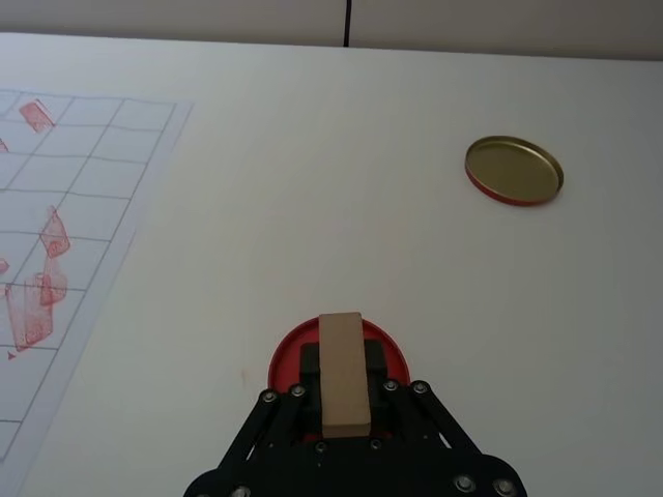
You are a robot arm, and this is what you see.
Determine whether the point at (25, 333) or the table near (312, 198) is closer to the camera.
The point at (25, 333).
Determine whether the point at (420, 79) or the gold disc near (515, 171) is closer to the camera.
The gold disc near (515, 171).
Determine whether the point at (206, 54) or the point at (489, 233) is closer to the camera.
The point at (489, 233).
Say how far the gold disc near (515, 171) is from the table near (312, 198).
0.148 metres.
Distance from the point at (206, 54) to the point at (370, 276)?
0.252 metres.
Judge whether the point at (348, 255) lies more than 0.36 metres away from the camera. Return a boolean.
False
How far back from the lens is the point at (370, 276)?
0.244 metres.
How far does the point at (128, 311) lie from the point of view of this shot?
0.224 metres.
